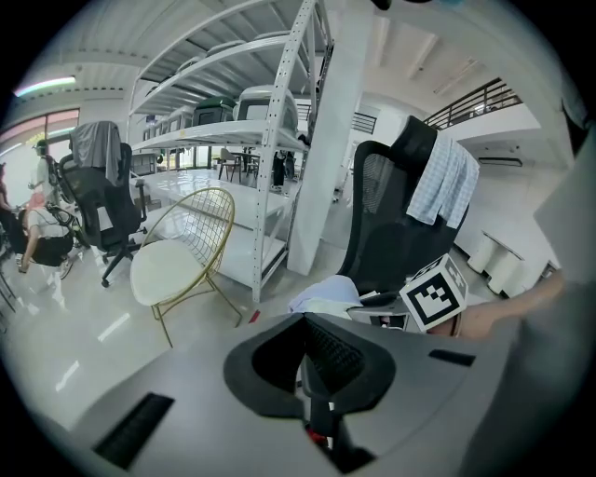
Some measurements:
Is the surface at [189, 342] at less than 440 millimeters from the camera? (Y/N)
N.
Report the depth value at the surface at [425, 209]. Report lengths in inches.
I'd say 13.9 inches.
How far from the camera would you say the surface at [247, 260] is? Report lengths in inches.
I'd say 39.9 inches.
